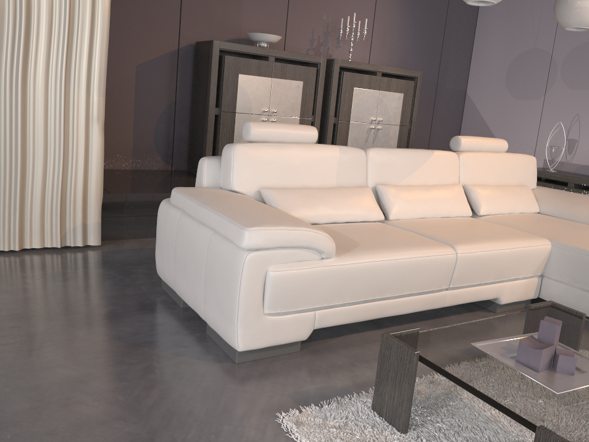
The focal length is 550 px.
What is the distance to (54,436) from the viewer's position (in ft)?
5.04

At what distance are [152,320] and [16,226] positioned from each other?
3.93 feet

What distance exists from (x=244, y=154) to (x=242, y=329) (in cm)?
92

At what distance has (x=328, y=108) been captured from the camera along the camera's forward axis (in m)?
4.88

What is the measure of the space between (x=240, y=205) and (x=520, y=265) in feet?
4.90

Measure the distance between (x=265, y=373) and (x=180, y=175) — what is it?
2684 mm

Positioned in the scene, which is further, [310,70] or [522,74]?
[522,74]

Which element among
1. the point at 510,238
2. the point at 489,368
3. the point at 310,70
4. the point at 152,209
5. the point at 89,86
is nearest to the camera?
the point at 489,368

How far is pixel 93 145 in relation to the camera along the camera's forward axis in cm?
314

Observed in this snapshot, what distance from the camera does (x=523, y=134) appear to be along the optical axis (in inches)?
224

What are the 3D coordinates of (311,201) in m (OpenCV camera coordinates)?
(0.08, -0.09, 2.64)

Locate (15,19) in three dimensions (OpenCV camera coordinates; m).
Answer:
(-1.44, -1.04, 2.78)

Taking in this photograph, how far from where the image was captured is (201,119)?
4381 mm

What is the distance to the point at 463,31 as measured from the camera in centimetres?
604

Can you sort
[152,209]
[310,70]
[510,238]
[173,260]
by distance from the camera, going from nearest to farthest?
1. [173,260]
2. [510,238]
3. [152,209]
4. [310,70]

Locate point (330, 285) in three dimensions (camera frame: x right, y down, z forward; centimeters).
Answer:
(14, 25, 213)

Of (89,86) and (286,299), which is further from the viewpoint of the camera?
(89,86)

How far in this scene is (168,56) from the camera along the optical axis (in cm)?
438

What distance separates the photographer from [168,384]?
1.86 m

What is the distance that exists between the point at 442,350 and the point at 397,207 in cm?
135

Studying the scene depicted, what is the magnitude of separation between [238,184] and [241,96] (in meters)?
1.98

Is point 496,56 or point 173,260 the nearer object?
point 173,260

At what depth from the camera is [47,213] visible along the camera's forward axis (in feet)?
10.2
